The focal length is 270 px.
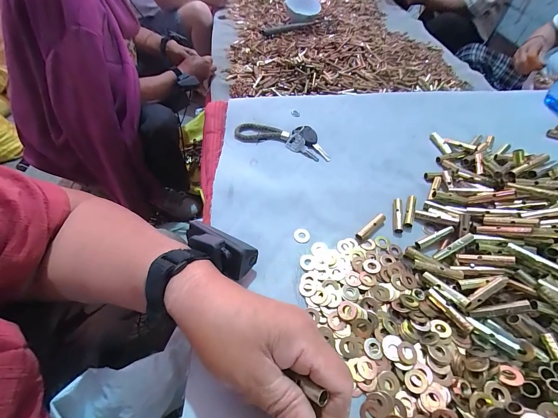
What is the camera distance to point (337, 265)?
27.5 cm

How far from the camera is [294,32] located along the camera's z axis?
3.489 feet

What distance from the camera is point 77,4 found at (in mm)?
583

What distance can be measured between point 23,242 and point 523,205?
1.561ft

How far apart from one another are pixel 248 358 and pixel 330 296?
112 mm

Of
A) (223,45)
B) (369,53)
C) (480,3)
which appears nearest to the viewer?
(369,53)

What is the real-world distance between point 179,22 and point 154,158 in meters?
0.68

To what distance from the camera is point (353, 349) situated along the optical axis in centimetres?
22.9

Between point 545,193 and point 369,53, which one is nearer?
point 545,193

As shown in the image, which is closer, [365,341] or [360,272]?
[365,341]

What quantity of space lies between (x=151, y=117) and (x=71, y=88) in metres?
0.20

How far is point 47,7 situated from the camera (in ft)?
1.99

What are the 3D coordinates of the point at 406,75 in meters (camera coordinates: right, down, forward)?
(0.390, -0.407, 0.816)

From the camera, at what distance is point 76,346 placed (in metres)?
0.28

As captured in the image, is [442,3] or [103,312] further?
[442,3]

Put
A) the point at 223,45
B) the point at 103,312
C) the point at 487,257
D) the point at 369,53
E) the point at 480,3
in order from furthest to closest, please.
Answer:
the point at 480,3 > the point at 223,45 > the point at 369,53 > the point at 103,312 > the point at 487,257

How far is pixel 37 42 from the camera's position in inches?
25.82

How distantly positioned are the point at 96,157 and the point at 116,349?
28.00 inches

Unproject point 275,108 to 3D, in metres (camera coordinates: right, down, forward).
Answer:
(-0.005, -0.157, 0.416)

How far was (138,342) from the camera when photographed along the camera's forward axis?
0.32 m

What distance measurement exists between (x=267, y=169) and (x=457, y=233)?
8.93 inches

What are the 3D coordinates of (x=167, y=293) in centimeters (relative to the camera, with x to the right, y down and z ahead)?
(-8.0, 6.1, 19.1)

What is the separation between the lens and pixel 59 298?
0.27m
